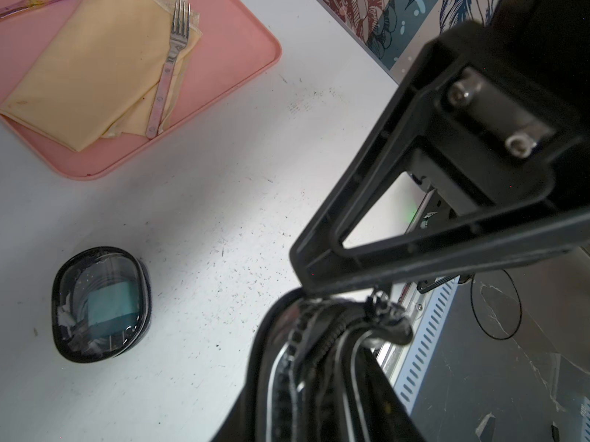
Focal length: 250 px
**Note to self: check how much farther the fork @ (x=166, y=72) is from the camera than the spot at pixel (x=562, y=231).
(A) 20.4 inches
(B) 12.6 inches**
(B) 12.6 inches

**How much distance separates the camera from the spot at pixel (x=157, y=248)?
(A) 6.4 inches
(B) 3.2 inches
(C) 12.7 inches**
(C) 12.7 inches

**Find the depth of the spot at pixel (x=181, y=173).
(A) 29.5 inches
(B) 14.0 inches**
(B) 14.0 inches

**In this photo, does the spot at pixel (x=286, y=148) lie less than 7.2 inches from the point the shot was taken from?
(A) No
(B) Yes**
(A) No

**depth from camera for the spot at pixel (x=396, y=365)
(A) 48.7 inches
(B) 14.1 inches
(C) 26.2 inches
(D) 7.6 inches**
(B) 14.1 inches

